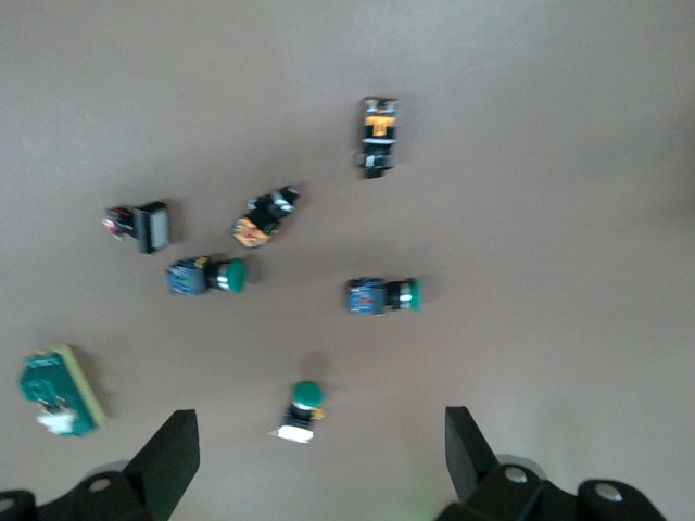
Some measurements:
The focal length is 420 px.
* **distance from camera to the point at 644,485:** 601 mm
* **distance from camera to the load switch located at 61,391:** 508 mm
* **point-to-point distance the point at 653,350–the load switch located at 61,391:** 730 mm
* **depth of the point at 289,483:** 613 mm
